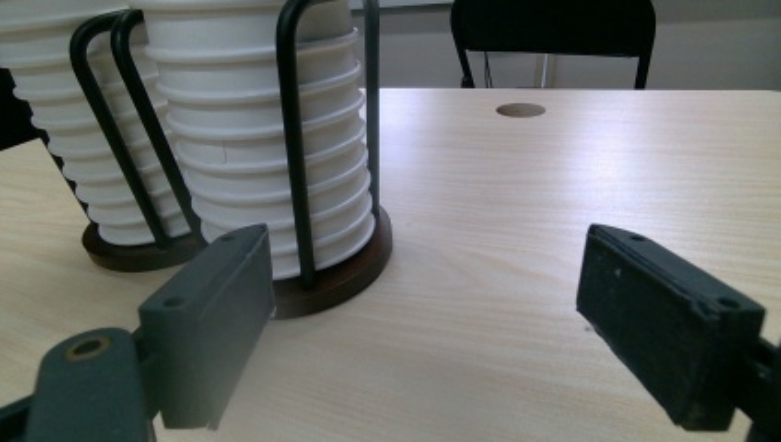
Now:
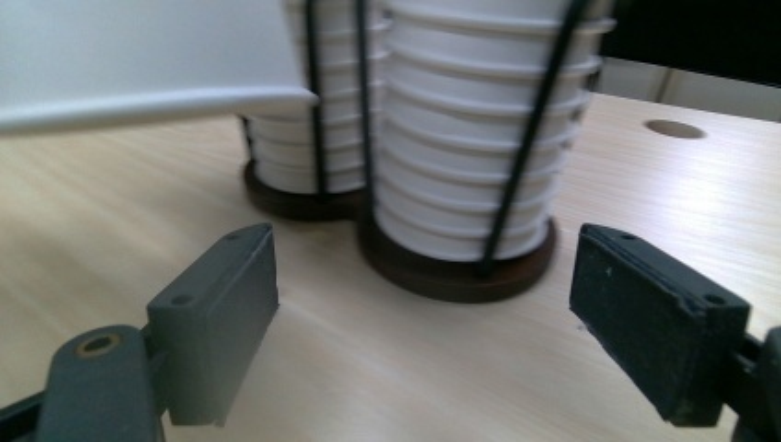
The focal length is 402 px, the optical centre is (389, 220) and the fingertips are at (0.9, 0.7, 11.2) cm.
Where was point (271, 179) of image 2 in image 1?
[114, 236]
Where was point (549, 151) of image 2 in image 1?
[329, 161]
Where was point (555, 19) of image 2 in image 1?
[274, 44]
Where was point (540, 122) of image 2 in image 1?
[303, 137]
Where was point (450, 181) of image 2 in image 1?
[247, 206]
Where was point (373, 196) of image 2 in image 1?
[201, 233]
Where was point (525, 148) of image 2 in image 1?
[297, 163]
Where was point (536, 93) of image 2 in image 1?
[283, 112]
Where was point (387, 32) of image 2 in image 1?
[157, 78]
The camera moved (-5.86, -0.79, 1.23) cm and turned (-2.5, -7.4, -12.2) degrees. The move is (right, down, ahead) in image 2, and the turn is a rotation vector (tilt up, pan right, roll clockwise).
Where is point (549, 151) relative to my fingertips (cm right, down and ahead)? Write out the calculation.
Same point in image 1: (329, 161)
Lens distortion: small
Corrected for the turn = (329, 161) rotated by (2.5, 7.4, 12.2) degrees = (396, 138)
Disparity in x = 396 - 549 = -153 px
Pixels from centre = 396 - 389 = 7 px
Depth = (focal length * move right - pixels from centre * move ahead) / disparity = (402 * (-5.86) - 7 * 1.23) / (-153) = (-2355.72 - 8.61) / (-153) = -2364.33 / (-153) = 15.5 cm
Right of the camera = (x - centre x) * depth / focal length = (549 - 389) * 15.5 / 402 = 6.2 cm
Down from the camera = (y - centre y) * depth / focal length = (151 - 220) * 15.5 / 402 = -2.7 cm
From the fingertips = (right, down, depth) - fingertips = (6.2, -2.7, 15.5) - (0.9, 0.7, 11.2) = (5.3, -3.4, 4.3) cm
Is that point where the fingertips would close? no
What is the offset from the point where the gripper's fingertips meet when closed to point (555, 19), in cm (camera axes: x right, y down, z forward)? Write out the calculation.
Same point in image 1: (274, 44)
Lens distortion: small
Corrected for the turn = (274, 44) rotated by (2.5, 7.4, 12.2) degrees = (367, 12)
Disparity in x = 367 - 555 = -188 px
Pixels from centre = 367 - 389 = -22 px
Depth = (focal length * move right - pixels from centre * move ahead) / disparity = (402 * (-5.86) - (-22) * 1.23) / (-188) = (-2355.72 - (-27.06)) / (-188) = -2328.66 / (-188) = 12.4 cm
Right of the camera = (x - centre x) * depth / focal length = (555 - 389) * 12.4 / 402 = 5.1 cm
Down from the camera = (y - centre y) * depth / focal length = (19 - 220) * 12.4 / 402 = -6.2 cm
From the fingertips = (right, down, depth) - fingertips = (5.1, -6.2, 12.4) - (0.9, 0.7, 11.2) = (4.2, -6.9, 1.2) cm
Is that point where the fingertips would close? no
